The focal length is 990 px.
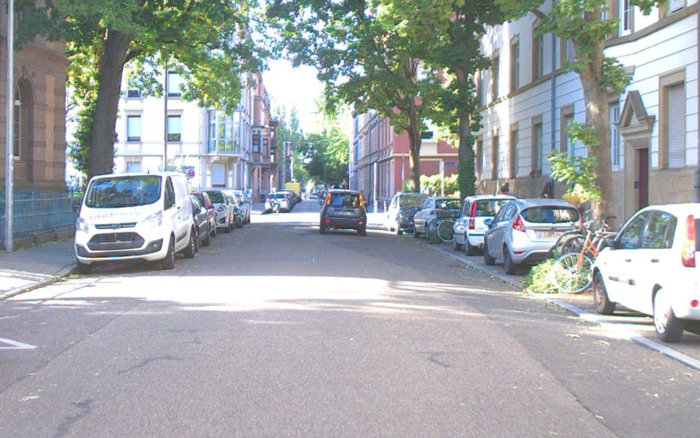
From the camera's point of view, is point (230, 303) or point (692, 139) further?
point (692, 139)

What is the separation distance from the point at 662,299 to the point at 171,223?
10952mm

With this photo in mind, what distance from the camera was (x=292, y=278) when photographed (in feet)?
56.4

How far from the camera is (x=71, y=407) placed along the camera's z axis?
689cm

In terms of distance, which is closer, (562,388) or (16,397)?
(16,397)

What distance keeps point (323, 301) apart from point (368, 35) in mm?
30281

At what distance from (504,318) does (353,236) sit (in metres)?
19.7

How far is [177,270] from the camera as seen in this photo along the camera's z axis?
63.1ft

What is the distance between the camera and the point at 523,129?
120 feet

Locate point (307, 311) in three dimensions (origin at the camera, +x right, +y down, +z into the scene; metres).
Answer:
(-0.54, 1.10, 12.34)

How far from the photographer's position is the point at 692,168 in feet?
67.7

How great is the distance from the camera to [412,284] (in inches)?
656

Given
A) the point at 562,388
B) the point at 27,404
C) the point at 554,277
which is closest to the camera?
the point at 27,404

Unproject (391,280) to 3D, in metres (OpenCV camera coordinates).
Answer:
(0.71, 1.00, 17.14)

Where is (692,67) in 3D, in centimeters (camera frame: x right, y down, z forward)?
(696, -295, 2067)

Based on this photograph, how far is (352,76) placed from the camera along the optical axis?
4804 centimetres

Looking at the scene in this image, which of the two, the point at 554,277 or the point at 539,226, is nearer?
the point at 554,277

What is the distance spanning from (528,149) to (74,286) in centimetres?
2236

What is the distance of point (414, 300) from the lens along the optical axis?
46.3ft

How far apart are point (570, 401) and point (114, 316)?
6.49m

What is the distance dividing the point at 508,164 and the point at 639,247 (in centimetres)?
2726

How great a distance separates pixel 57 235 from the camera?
89.5 feet

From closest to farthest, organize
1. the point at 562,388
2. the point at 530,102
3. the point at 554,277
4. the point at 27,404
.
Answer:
the point at 27,404
the point at 562,388
the point at 554,277
the point at 530,102
